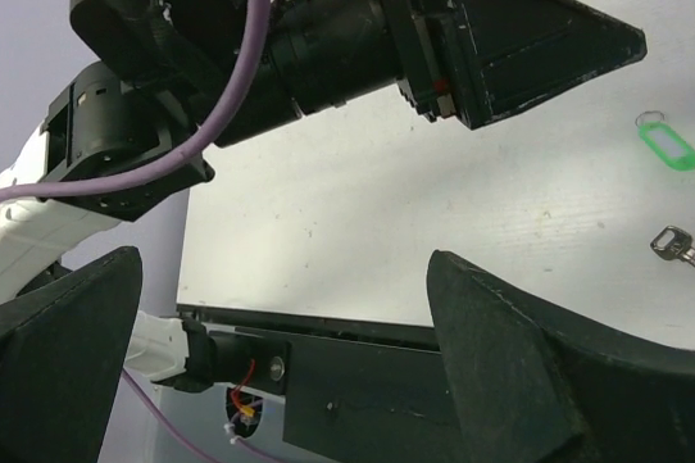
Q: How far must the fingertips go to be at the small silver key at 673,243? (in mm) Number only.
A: 359
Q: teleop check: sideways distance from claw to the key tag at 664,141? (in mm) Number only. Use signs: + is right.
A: 290
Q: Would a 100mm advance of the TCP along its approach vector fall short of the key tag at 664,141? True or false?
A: true
